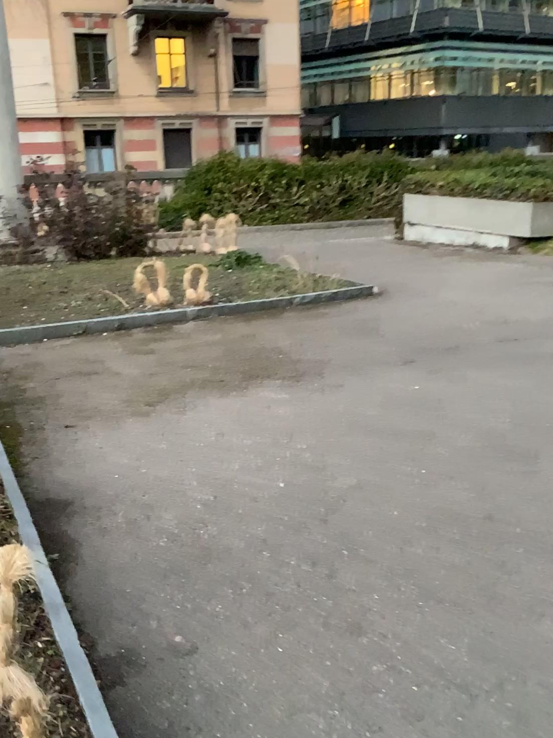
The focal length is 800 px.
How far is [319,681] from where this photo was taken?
2193 mm

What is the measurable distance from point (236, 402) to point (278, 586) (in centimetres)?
188

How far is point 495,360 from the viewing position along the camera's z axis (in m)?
4.94

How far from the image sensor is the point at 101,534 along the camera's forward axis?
3.05 m

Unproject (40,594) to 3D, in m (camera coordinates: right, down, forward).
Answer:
(-0.67, 0.65, 2.29)

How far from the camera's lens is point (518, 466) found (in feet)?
11.5

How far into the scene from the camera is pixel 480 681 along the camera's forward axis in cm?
216

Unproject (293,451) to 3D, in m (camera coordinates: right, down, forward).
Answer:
(0.08, 0.39, 3.75)

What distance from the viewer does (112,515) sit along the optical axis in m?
3.20

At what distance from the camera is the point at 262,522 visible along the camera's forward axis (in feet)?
10.2

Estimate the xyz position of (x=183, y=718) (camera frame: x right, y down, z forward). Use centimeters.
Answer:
(-24, 91, 206)

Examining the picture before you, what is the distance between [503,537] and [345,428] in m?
1.24

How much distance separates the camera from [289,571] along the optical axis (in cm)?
275

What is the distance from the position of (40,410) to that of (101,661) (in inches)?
93.1

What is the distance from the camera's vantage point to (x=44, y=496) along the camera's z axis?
3.37 metres
